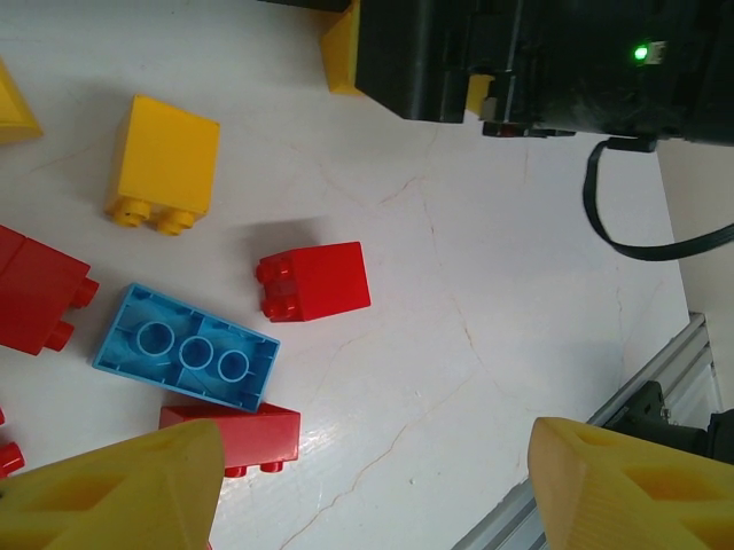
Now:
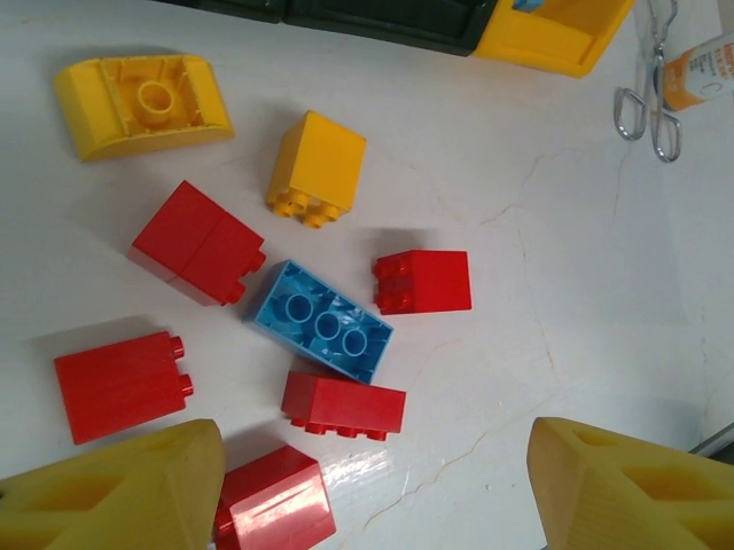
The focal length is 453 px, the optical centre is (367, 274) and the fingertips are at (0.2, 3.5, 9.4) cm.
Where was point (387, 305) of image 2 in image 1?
[274, 313]
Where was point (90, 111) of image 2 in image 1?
out of view
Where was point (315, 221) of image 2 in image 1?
[170, 228]
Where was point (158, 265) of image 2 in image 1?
out of view
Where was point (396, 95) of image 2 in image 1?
[263, 63]
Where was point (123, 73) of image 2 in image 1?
out of view
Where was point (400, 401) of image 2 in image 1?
[295, 423]
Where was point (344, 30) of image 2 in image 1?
out of view
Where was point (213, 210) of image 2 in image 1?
[8, 239]
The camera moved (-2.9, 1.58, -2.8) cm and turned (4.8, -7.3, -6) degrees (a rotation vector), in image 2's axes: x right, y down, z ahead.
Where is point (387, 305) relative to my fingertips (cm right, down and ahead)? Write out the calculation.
Same point in image 1: (274, 313)
Lens distortion: small
Corrected for the turn = (274, 313) rotated by (-4.8, 7.3, 6) degrees = (327, 344)
Disparity in x = 327 - 387 = -60 px
Pixels from centre = 327 - 367 = -40 px
Depth = (focal length * move right - pixels from centre * move ahead) / disparity = (453 * (-2.9) - (-40) * (-2.8)) / (-60) = (-1313.7 - 112) / (-60) = -1425.7 / (-60) = 23.8 cm
Right of the camera = (x - centre x) * depth / focal length = (387 - 367) * 23.8 / 453 = 1.1 cm
Down from the camera = (y - centre y) * depth / focal length = (305 - 274) * 23.8 / 453 = 1.6 cm
Offset = (right, down, depth) - fingertips = (1.1, 1.6, 23.8) - (0.2, 3.5, 9.4) = (0.9, -1.9, 14.4) cm
Between the fingers? no
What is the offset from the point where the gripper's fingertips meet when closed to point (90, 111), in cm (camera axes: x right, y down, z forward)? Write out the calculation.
Same point in image 1: out of view, so can't triangulate
Estimated depth ~ 16.6 cm
Right of the camera ~ -10.3 cm
Down from the camera ~ -6.1 cm
Offset = (right, down, depth) - fingertips = (-10.3, -6.1, 16.6) - (0.2, 3.5, 9.4) = (-10.5, -9.6, 7.2) cm
Between the fingers? no
